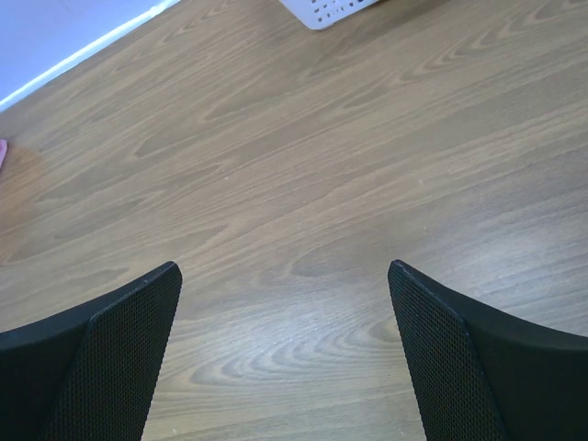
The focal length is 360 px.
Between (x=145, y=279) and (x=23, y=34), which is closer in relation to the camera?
(x=145, y=279)

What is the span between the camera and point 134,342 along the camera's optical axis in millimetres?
108

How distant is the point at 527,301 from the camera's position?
0.800 feet

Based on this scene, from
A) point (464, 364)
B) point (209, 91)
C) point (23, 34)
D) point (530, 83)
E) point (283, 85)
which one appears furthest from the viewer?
point (23, 34)

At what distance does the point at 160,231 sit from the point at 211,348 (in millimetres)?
146

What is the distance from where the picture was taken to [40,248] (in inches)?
18.79

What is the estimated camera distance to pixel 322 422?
273mm

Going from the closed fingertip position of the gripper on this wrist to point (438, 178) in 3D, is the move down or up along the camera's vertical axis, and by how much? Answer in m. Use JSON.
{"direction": "up", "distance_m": 0.055}

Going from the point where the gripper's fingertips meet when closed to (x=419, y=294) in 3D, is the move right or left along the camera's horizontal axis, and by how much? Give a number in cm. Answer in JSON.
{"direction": "right", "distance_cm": 4.5}

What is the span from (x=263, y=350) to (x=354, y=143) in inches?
7.97

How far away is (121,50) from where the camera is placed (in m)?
0.55

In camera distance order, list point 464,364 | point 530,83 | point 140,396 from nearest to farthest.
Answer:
point 464,364 → point 140,396 → point 530,83

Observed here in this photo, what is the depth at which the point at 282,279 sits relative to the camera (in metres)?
0.32

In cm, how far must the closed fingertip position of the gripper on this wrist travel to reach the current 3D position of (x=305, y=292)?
16.7

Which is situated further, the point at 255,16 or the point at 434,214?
the point at 255,16

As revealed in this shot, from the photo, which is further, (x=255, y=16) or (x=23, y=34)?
(x=23, y=34)

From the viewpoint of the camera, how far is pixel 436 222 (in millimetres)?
284

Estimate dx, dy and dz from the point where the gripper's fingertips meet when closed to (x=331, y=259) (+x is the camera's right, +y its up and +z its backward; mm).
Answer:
(36, -12, -161)

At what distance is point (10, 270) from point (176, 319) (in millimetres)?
307

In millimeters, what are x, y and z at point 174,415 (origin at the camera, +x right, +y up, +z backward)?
(-111, -176, -324)

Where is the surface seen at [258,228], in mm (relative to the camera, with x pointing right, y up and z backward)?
(-37, -6, -349)

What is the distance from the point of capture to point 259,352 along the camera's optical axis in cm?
31.0

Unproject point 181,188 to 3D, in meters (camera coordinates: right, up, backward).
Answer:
(-0.130, 0.038, -0.406)

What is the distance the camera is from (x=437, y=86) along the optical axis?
1.047ft

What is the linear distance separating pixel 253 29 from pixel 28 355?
45.6 cm

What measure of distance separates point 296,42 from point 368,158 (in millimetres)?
178

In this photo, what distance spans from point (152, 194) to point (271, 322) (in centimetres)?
22.0
